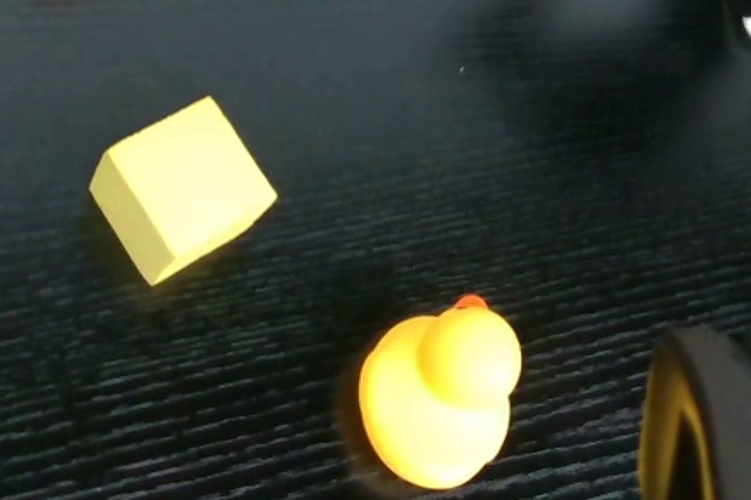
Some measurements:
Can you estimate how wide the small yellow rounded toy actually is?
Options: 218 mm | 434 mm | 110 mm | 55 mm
55 mm
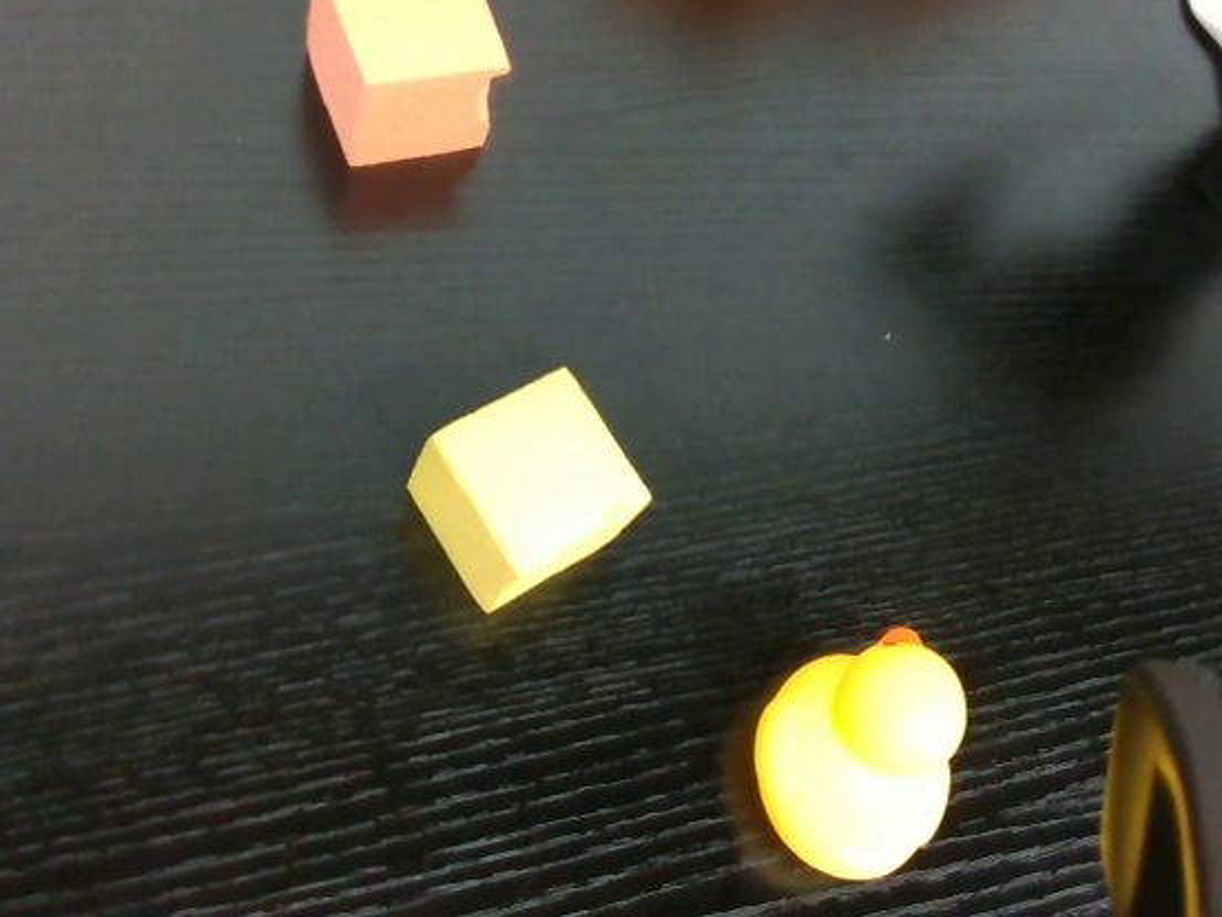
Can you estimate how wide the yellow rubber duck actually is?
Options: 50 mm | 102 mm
50 mm
